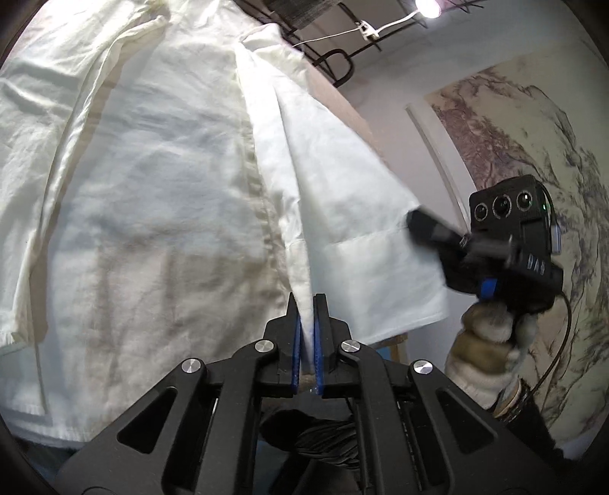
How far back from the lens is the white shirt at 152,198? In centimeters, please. 10.9 centimeters
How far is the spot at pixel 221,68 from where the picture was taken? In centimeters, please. 18.3 centimeters
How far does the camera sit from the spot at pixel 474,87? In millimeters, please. 831 millimeters
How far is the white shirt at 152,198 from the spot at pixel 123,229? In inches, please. 1.0 inches
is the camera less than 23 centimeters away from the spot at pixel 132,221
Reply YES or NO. YES
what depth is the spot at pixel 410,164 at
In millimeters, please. 1105 millimeters
